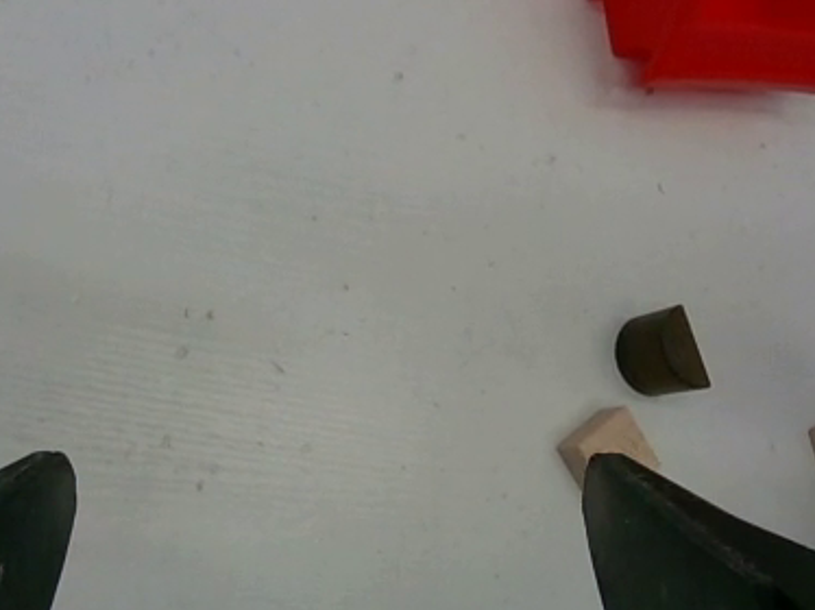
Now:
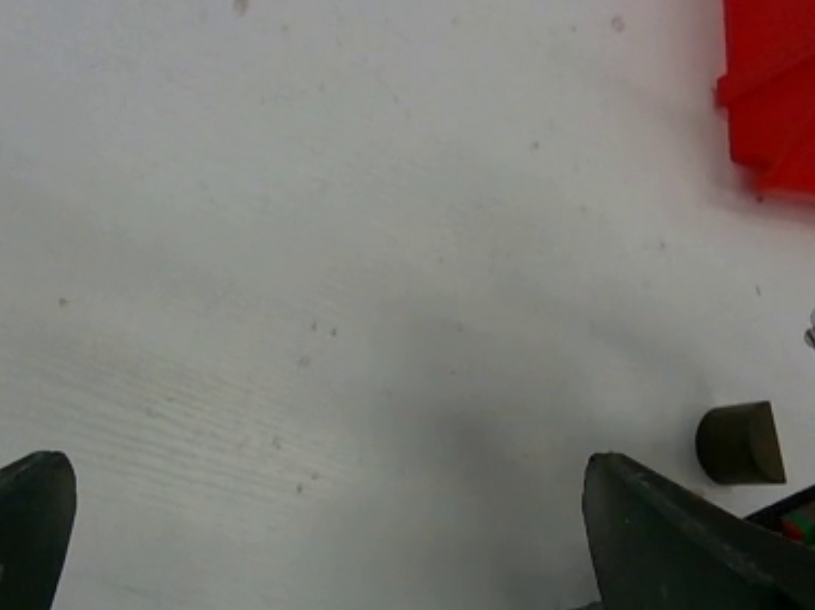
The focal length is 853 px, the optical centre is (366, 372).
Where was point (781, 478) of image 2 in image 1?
[705, 382]
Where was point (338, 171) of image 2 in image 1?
[186, 141]
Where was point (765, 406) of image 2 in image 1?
[679, 310]
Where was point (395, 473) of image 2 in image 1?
[300, 451]
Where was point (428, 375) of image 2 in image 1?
[319, 342]
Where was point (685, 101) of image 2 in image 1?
[555, 0]
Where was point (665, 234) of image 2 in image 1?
[553, 146]
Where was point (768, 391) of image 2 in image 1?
[679, 293]
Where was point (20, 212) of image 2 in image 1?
out of view
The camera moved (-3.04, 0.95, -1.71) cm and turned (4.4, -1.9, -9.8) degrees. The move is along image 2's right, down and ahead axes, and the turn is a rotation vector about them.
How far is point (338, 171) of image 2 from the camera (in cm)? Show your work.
Same point in image 1: (186, 141)
Lens distortion: small
Without the rotation = (186, 141) rotated by (-4.4, 1.9, 9.8) degrees = (254, 187)
Parallax in x = 254 - 338 = -84 px
Pixels from centre = 254 - 366 = -112 px
Depth = (focal length * move right - pixels from centre * move ahead) / parallax = (853 * (-3.04) - (-112) * (-1.71)) / (-84) = (-2593.12 - 191.52) / (-84) = -2784.64 / (-84) = 33.2 cm
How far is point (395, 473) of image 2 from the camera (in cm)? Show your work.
Same point in image 1: (300, 451)
Lens distortion: small
Without the rotation = (300, 451) rotated by (-4.4, 1.9, 9.8) degrees = (310, 507)
Parallax in x = 310 - 395 = -85 px
Pixels from centre = 310 - 366 = -56 px
Depth = (focal length * move right - pixels from centre * move ahead) / parallax = (853 * (-3.04) - (-56) * (-1.71)) / (-85) = (-2593.12 - 95.76) / (-85) = -2688.88 / (-85) = 31.6 cm
